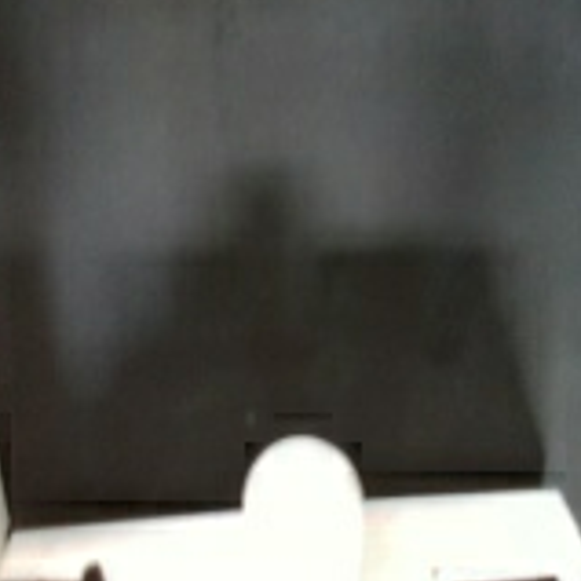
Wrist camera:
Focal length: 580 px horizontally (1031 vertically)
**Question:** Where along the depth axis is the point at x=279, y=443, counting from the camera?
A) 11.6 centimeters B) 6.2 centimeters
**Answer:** A) 11.6 centimeters

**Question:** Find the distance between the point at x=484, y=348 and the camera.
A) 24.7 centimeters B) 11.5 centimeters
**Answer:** B) 11.5 centimeters

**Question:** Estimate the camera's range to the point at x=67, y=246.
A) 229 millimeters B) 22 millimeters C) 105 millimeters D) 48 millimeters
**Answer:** C) 105 millimeters

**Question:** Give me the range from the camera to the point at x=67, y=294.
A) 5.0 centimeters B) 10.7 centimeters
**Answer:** B) 10.7 centimeters

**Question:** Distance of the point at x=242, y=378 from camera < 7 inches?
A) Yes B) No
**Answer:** A) Yes

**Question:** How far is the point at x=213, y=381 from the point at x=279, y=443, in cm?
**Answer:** 1.5 centimeters

